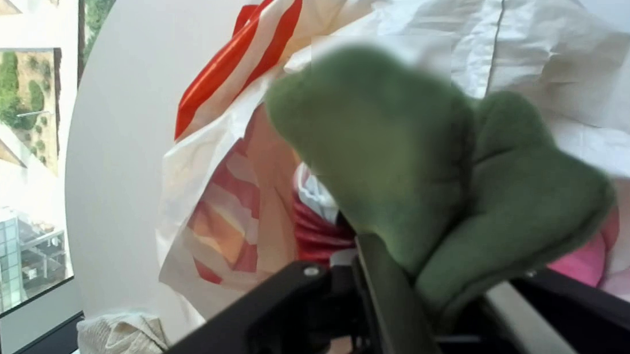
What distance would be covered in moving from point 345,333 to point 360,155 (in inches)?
1.99

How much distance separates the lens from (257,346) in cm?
9.2

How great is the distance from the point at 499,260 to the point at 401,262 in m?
0.025

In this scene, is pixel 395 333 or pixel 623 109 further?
pixel 623 109

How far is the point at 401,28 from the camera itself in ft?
0.772

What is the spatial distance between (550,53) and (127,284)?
1.865 feet

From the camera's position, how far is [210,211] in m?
0.271

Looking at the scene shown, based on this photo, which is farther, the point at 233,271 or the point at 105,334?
the point at 105,334

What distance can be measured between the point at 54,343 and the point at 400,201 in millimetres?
1644

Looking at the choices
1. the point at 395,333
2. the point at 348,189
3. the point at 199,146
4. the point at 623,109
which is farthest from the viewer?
the point at 199,146

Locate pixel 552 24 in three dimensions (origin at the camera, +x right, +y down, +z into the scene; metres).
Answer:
(0.112, -0.072, 0.201)

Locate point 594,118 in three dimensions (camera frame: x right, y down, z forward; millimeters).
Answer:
(131, -27, 198)

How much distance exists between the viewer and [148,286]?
1.833 feet

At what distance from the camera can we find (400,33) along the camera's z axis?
236mm

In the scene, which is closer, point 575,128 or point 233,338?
point 233,338

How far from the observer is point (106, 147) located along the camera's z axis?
520mm

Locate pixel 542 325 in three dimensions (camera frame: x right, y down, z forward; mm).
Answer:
(49, 32, 91)

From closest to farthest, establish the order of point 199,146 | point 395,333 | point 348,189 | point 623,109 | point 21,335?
1. point 395,333
2. point 348,189
3. point 623,109
4. point 199,146
5. point 21,335

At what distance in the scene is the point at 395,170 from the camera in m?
0.112

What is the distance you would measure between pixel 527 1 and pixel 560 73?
0.040m

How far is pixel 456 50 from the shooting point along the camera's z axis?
0.725 ft

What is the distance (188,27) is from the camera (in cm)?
41.9
